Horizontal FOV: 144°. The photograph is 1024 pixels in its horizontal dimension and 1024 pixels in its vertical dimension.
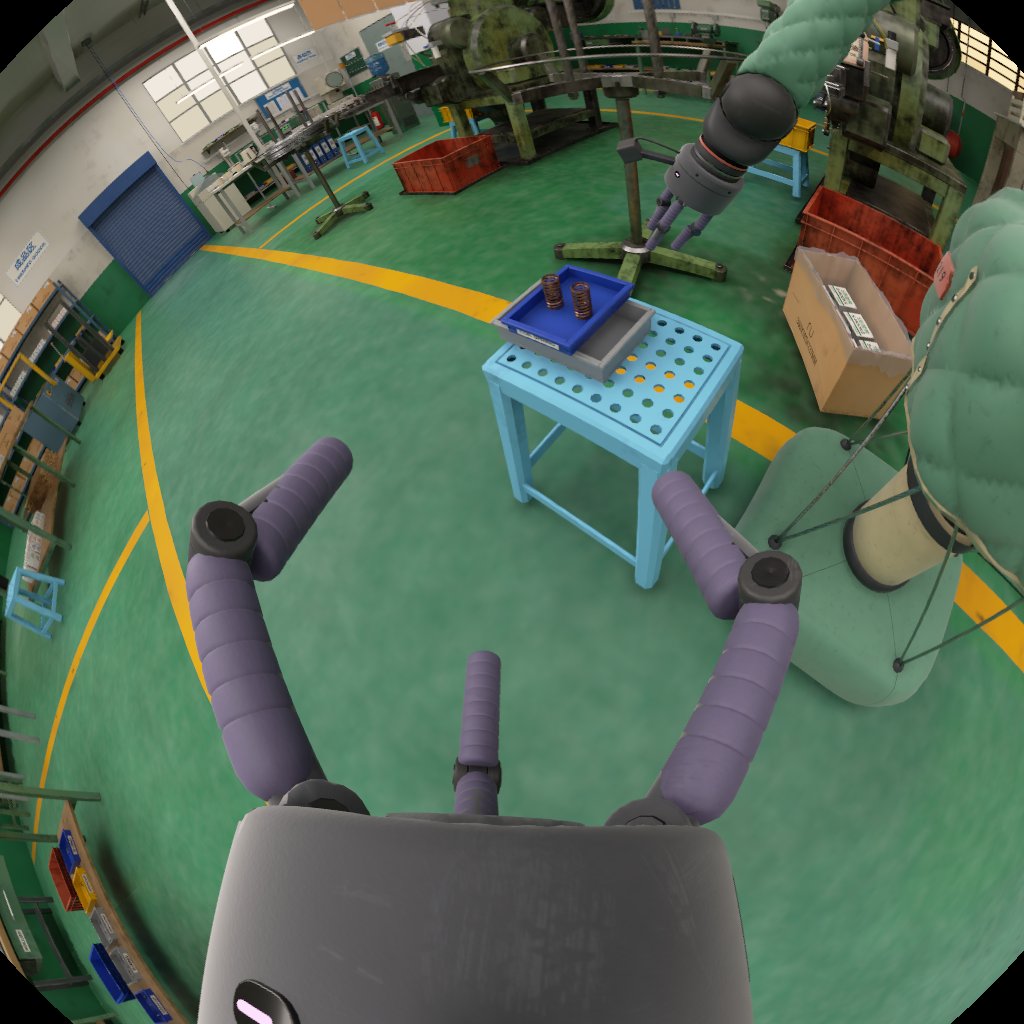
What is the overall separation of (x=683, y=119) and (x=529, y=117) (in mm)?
1405

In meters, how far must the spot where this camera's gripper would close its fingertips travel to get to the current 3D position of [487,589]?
0.789

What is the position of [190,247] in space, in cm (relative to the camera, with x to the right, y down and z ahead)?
(-549.4, -452.0, 432.5)

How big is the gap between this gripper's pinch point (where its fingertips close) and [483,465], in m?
0.921

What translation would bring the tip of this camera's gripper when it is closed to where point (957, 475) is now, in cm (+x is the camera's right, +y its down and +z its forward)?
(39.1, -4.4, 6.8)

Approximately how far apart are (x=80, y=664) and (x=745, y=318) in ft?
11.505

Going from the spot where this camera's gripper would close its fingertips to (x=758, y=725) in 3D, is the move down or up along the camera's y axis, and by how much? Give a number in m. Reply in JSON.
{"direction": "down", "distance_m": 0.023}

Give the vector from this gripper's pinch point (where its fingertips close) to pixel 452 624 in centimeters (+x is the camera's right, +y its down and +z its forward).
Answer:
(-12.9, 24.1, 75.6)

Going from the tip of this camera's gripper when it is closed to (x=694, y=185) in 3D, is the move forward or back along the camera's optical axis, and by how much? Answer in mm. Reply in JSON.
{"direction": "forward", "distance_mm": 180}

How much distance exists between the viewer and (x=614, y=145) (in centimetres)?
191.1

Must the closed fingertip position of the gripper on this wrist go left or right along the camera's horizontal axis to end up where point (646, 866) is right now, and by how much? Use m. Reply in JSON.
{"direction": "right", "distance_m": 0.018}

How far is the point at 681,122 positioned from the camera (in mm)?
2061

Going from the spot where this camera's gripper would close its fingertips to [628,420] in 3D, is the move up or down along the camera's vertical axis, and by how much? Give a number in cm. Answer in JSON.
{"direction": "up", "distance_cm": 12.5}

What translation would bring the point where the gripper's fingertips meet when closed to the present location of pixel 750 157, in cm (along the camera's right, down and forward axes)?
(24.5, -36.9, 11.7)

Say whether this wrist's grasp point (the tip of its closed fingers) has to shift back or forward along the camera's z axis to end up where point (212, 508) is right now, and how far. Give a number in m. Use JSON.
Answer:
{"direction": "back", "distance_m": 0.067}

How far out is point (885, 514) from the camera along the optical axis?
1.403ft

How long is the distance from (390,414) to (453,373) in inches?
9.23

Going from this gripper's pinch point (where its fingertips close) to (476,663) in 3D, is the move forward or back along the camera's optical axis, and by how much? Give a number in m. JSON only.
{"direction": "forward", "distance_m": 0.022}

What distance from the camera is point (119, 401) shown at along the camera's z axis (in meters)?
2.410

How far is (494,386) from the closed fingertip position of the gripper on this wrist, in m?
0.513
